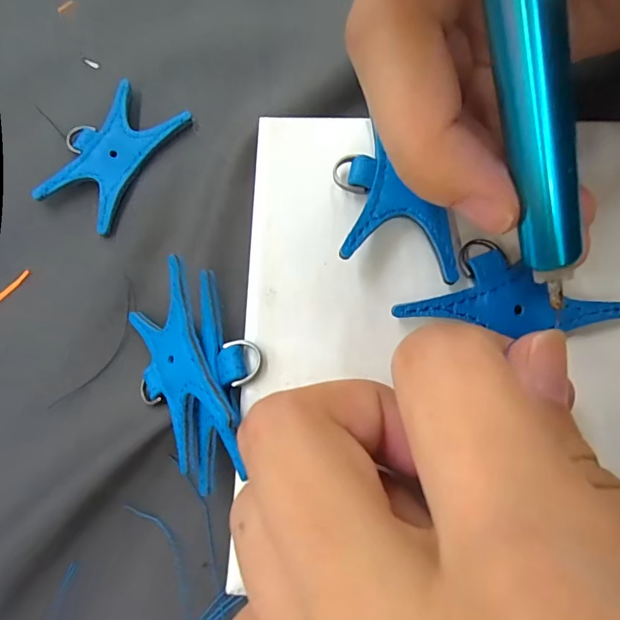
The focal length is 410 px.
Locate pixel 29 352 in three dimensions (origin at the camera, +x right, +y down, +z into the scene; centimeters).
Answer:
(-8.6, 1.3, 12.7)

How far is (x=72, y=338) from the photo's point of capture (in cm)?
12.7

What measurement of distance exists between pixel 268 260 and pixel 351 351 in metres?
0.031

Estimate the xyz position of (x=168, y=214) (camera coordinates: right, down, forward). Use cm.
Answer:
(-4.7, -3.1, 13.6)

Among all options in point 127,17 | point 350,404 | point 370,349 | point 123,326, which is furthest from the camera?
point 127,17

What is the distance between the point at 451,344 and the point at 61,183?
13.3 cm

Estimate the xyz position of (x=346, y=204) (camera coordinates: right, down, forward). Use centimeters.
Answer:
(0.9, -2.7, 10.7)

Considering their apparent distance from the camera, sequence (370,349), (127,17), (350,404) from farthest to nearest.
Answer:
(127,17), (370,349), (350,404)

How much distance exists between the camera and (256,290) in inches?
4.02

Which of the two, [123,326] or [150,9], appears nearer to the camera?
[123,326]

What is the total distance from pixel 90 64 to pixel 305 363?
0.141 m

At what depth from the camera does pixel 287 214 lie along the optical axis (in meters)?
0.105

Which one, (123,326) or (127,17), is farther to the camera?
(127,17)

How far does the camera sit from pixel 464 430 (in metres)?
0.054

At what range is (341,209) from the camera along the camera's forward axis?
0.349 ft

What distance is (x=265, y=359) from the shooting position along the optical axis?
98 millimetres

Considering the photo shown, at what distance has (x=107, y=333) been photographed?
4.98 inches

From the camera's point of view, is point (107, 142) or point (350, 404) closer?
point (350, 404)

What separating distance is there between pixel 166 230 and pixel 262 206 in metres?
0.045

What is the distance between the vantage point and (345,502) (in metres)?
0.058

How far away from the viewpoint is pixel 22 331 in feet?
0.421

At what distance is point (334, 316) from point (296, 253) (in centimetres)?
1.8
